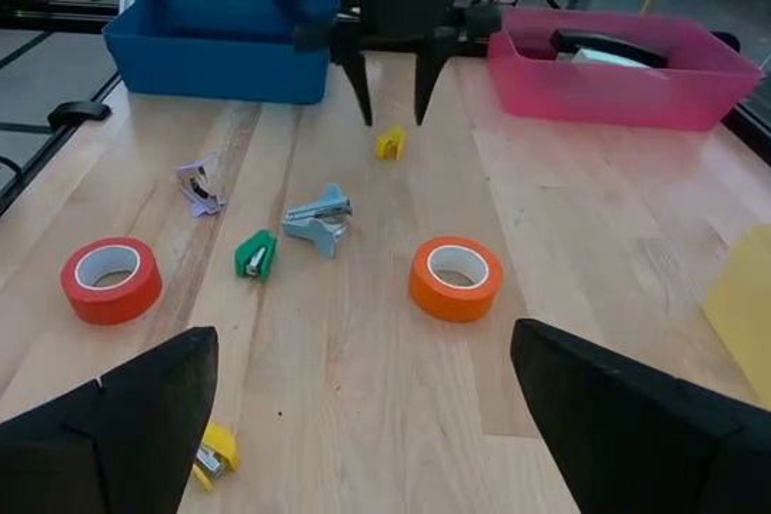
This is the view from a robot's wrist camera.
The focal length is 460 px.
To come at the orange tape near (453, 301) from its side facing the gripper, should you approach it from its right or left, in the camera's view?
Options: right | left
left
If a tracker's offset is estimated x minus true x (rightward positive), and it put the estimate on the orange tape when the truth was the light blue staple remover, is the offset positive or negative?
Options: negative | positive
positive
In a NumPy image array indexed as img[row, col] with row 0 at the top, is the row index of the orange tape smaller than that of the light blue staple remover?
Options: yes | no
no
